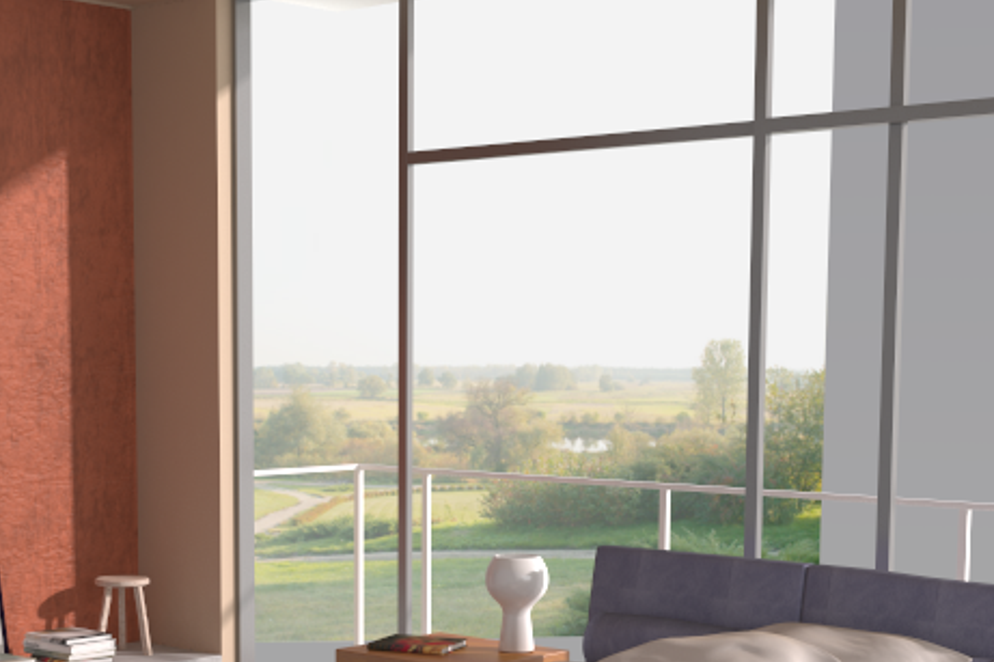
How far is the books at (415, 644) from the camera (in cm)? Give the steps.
Opposite edges: (364, 643), (467, 643)
Actual size ≈ 36.9 cm
Size in pixels = 467 - 364 = 103 px
Focal length ≈ 1910 px
Depth = focal length × actual size / size in pixels = 1910 × 36.9 / 103 = 684.3 cm
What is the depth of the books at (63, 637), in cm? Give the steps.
Opposite edges: (24, 642), (108, 632)
Actual size ≈ 35.9 cm
Size in pixels = √((108 - 24)² + (642 - 632)²) = 85 px
Depth = focal length × actual size / size in pixels = 1910 × 35.9 / 85 = 806.7 cm
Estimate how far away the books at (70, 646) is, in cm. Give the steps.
Opposite edges: (24, 646), (116, 646)
Actual size ≈ 39.6 cm
Size in pixels = 116 - 24 = 92 px
Depth = focal length × actual size / size in pixels = 1910 × 39.6 / 92 = 822.1 cm
